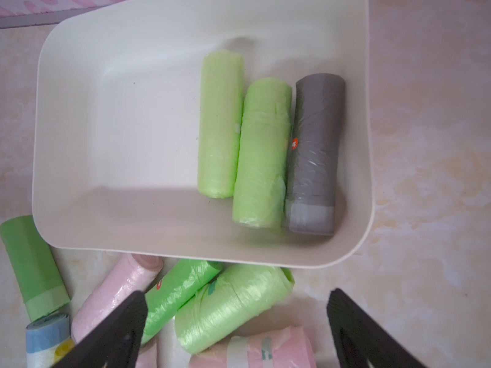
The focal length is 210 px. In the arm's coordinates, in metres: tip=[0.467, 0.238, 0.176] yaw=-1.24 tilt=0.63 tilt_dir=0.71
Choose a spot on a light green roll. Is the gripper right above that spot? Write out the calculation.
Light green roll: at (260, 189)
Going straight down, the gripper lands at: (260, 260)
Offset right in the picture ≈ -0.001 m
Offset up in the picture ≈ 0.059 m
Picture right, in the arm's axes = (cos(yaw), sin(yaw)) = (cos(-1.24), sin(-1.24)) = (0.325, -0.946)
Picture up, in the arm's axes = (-sin(yaw), cos(yaw)) = (0.946, 0.325)
Move = offset right × picture right + offset up × picture up = -0.001 × (0.325, -0.946) + 0.059 × (0.946, 0.325) = (0.055, 0.020) m
New position = tip + move = (0.467, 0.238) + (0.055, 0.020) = (0.522, 0.258) m
Distance to move = √(0.055² + 0.020²) = 0.059 m
Lined up (within 0.02 m)? 0.059 ≥ 0.02, so no
